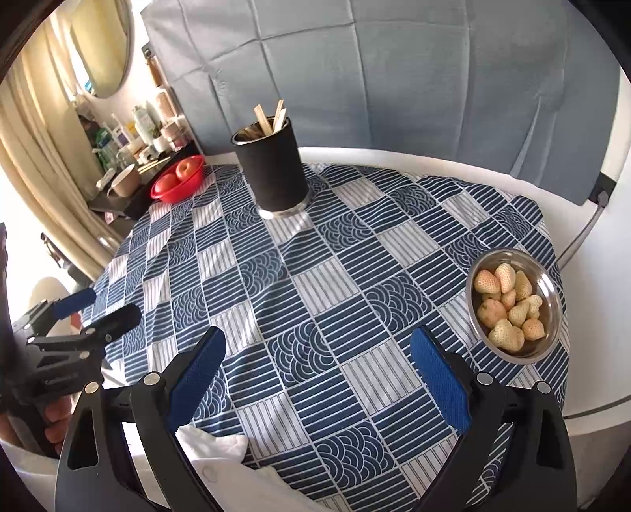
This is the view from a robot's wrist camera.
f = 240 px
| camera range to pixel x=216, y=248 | 44cm |
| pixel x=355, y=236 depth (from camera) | 39cm |
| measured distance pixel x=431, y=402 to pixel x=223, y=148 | 82cm |
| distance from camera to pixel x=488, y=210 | 36cm |
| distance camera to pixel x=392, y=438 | 21cm |
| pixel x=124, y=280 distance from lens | 45cm |
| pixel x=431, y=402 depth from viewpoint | 22cm |
